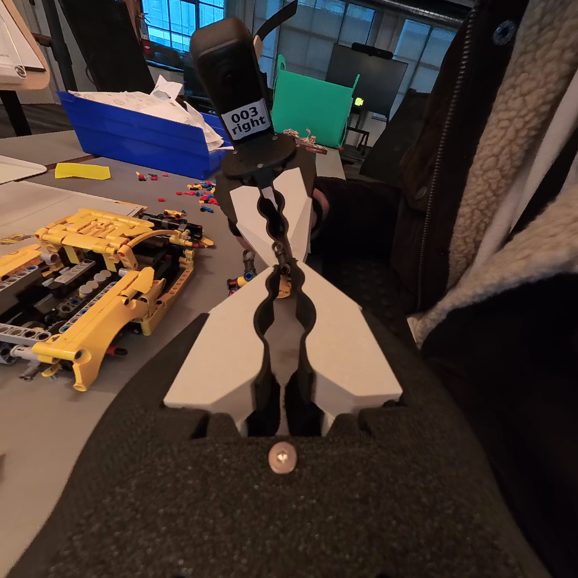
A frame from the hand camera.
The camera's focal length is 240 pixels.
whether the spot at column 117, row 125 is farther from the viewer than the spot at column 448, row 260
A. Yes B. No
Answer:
A
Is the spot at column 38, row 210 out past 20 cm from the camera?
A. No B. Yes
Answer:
B
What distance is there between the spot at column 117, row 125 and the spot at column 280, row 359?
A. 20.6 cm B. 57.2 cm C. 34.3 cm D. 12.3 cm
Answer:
B
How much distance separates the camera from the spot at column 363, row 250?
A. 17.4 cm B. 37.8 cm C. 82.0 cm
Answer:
B
